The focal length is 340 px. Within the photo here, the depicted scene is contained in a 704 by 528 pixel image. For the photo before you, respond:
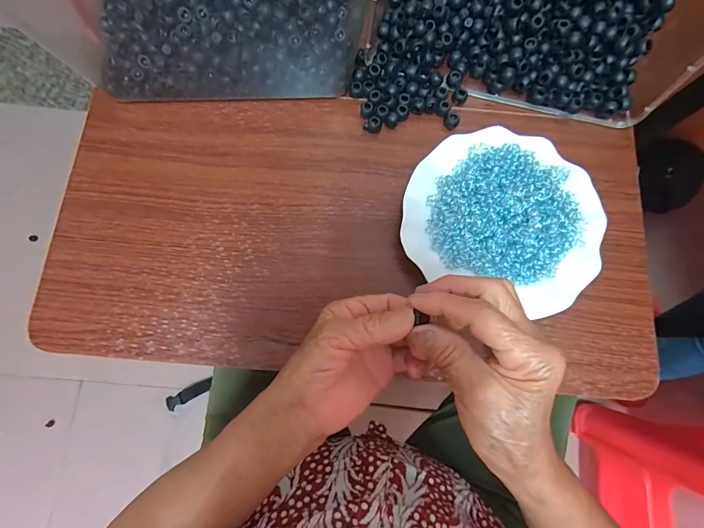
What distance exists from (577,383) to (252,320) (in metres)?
0.311

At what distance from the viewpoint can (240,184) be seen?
34.7 cm

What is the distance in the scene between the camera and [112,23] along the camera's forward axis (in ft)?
1.148

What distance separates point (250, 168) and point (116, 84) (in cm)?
16.2

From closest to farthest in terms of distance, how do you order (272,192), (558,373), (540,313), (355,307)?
(558,373)
(355,307)
(540,313)
(272,192)

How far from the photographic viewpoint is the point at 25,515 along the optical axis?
4.718 ft

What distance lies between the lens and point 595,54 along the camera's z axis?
0.347 metres

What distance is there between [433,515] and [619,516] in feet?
2.053

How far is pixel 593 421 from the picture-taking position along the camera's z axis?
2.432 feet

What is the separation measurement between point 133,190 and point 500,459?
382 mm

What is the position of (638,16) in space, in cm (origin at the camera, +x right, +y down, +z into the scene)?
(29.1, -25.0, 34.3)

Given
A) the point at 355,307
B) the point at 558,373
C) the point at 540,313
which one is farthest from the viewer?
the point at 540,313

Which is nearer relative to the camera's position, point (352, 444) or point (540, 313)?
point (540, 313)

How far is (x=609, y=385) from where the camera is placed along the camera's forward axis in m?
0.314

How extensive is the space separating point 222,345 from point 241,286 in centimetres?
5.7

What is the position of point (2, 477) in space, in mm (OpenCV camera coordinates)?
(-1441, 878, 1396)

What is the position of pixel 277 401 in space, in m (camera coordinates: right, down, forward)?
(-0.051, 0.094, 0.232)

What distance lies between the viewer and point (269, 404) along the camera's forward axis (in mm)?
235

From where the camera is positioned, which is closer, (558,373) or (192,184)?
(558,373)

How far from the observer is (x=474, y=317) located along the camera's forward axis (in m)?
0.199

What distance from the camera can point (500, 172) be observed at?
12.71 inches

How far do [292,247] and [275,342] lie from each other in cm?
9.1
